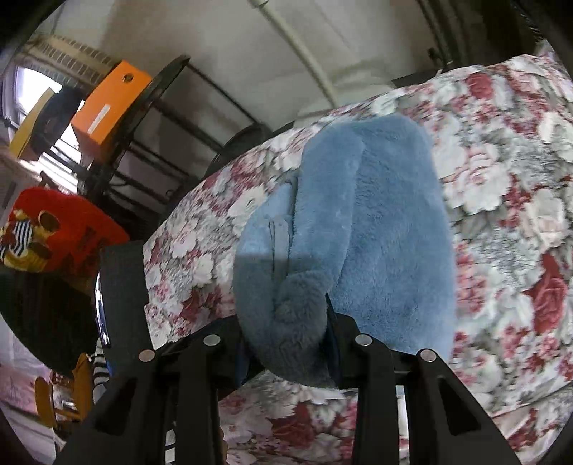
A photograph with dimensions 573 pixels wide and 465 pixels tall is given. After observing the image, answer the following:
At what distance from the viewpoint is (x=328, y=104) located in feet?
1.979

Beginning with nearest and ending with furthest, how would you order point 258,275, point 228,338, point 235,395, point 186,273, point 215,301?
point 228,338
point 258,275
point 235,395
point 215,301
point 186,273

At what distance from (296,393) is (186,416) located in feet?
0.793

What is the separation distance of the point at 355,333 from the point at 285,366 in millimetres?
34

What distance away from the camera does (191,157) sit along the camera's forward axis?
97.5 centimetres

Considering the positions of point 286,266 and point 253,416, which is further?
point 253,416

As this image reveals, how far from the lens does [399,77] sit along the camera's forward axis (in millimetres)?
530

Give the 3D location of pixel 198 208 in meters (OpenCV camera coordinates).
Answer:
(-0.209, -0.082, 0.483)

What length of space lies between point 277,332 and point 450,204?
0.244 m

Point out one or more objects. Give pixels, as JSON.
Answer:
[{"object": "black metal rack", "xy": [188, 128]}, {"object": "floral cloth", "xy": [501, 179]}, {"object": "orange box", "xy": [111, 104]}]

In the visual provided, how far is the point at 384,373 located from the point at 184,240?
1.670 ft

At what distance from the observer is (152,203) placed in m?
1.079

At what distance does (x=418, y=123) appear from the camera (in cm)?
23.8

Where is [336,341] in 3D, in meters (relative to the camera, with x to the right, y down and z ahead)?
(0.019, 0.039, 0.079)

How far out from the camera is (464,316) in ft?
0.537

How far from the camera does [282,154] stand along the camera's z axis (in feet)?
1.280

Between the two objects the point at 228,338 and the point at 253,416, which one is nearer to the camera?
the point at 228,338

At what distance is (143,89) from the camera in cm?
35.8
